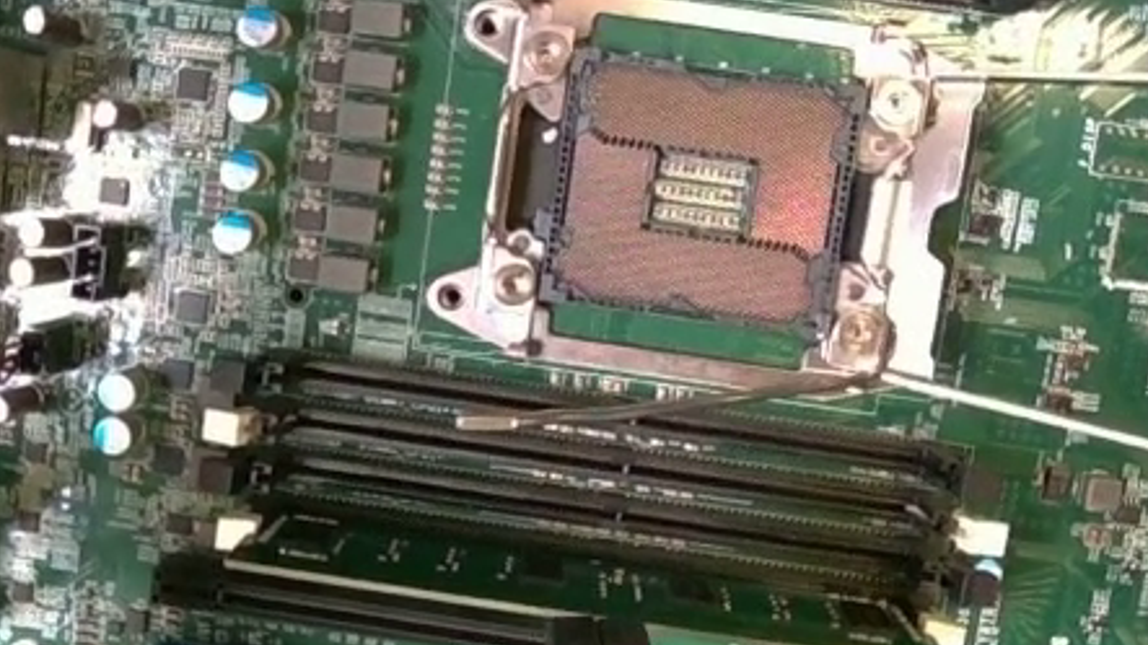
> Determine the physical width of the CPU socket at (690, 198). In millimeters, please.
Roughly 86 mm
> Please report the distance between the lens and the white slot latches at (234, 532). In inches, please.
Roughly 7.8 in
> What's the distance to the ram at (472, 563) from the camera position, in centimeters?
Roughly 20.0 cm
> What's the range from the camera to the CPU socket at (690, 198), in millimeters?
Roughly 208 mm
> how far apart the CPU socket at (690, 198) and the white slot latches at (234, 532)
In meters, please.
Roughly 0.112 m
